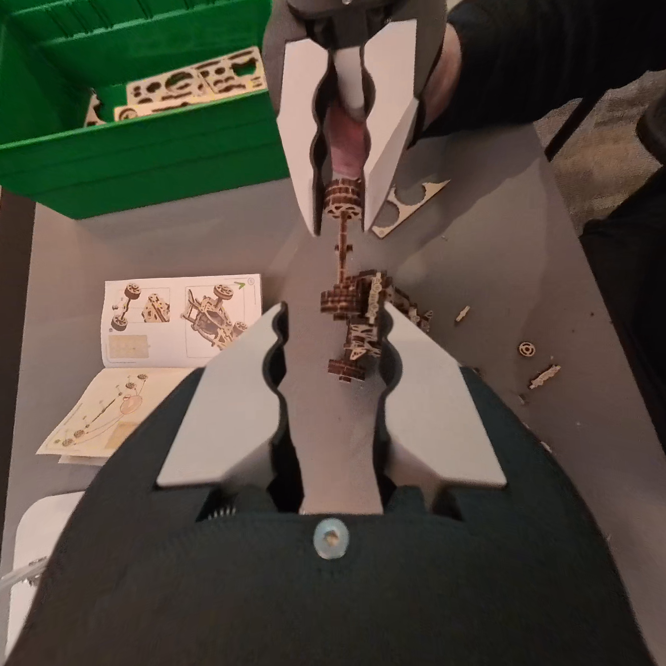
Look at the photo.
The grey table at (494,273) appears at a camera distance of 27.9 cm.
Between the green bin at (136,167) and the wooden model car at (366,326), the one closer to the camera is the wooden model car.
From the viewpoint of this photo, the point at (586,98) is 56.1 cm away.
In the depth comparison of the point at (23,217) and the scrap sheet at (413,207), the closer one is the scrap sheet at (413,207).
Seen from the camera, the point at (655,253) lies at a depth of 27.5 cm.
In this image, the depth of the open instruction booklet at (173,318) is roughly 27.8 cm.
